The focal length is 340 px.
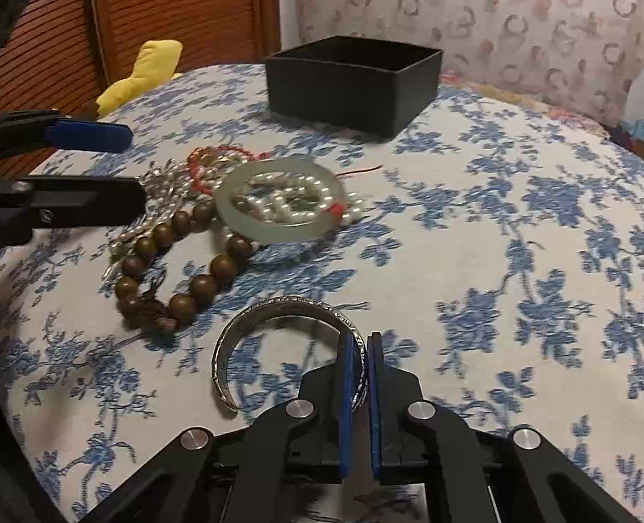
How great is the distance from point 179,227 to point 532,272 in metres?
0.198

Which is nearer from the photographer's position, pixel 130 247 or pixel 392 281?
pixel 392 281

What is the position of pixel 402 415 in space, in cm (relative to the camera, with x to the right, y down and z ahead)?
(1.9, 3.8, 7.6)

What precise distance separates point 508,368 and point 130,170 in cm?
30.4

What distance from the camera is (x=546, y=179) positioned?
21.4 cm

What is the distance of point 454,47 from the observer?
5.300ft

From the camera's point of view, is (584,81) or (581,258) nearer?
(581,258)

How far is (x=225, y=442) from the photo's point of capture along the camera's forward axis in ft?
0.242

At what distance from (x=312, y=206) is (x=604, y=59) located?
2142 millimetres

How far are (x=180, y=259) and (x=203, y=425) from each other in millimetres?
94

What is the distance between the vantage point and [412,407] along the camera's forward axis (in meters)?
0.077

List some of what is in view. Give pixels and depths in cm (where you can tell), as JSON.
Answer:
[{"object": "brown wooden bead bracelet", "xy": [181, 263]}, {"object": "pale jade bangle", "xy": [280, 203]}, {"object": "open black box", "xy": [354, 80], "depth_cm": 23.1}, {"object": "yellow cloth", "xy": [143, 72], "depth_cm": 56.0}, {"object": "silver cuff bangle", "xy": [274, 329]}]

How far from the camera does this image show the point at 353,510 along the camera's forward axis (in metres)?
0.092

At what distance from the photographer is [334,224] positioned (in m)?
0.169

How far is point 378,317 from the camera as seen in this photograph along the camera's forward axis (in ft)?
0.473

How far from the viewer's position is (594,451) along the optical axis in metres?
0.087

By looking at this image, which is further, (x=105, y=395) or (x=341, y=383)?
(x=105, y=395)

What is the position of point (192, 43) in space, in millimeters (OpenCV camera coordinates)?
(-463, -730, 909)
